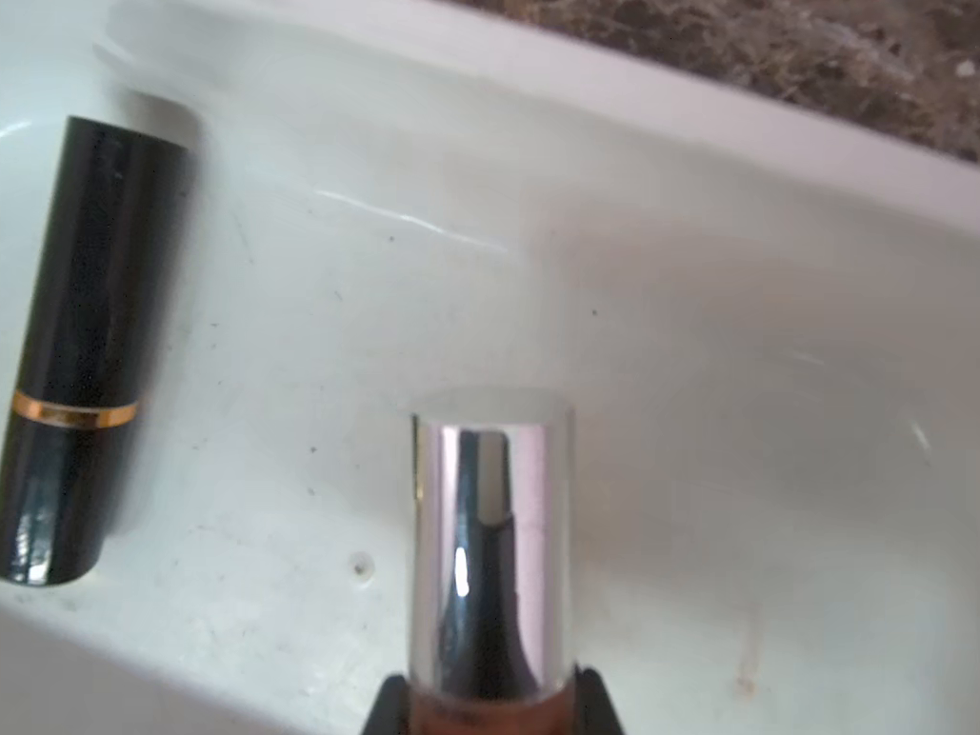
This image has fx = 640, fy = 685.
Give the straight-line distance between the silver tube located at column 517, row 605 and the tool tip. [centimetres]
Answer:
2.2
